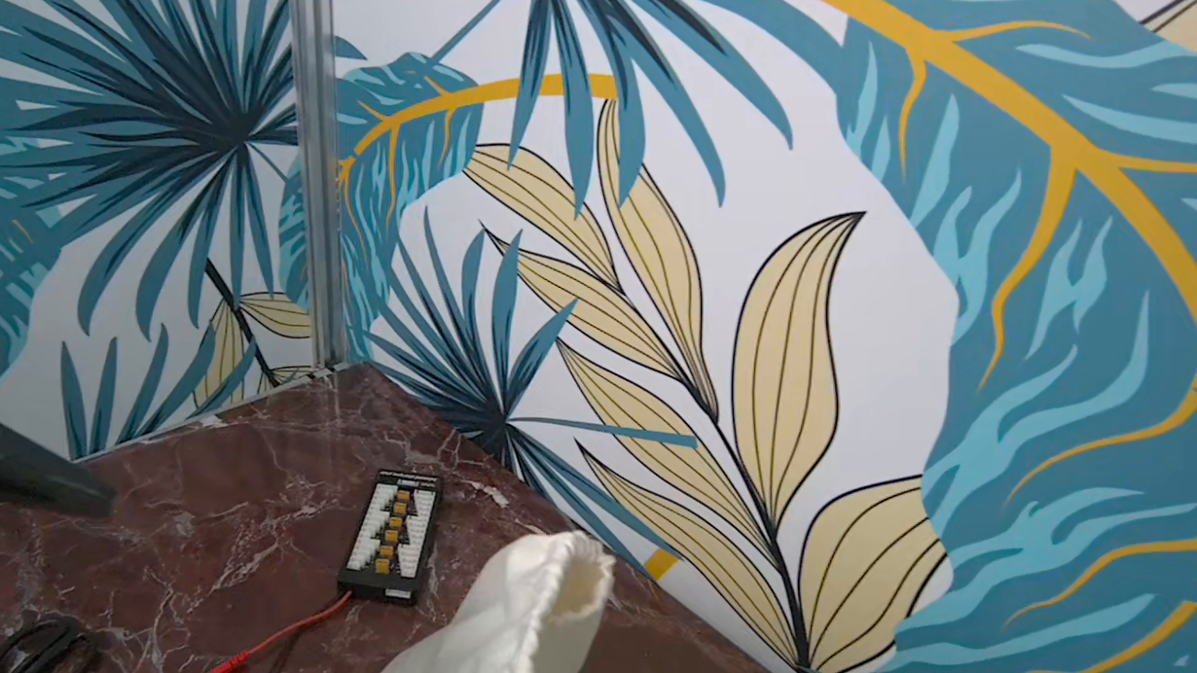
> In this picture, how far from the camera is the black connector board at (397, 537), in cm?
59.2 centimeters.
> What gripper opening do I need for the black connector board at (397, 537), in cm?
6.6 centimeters.
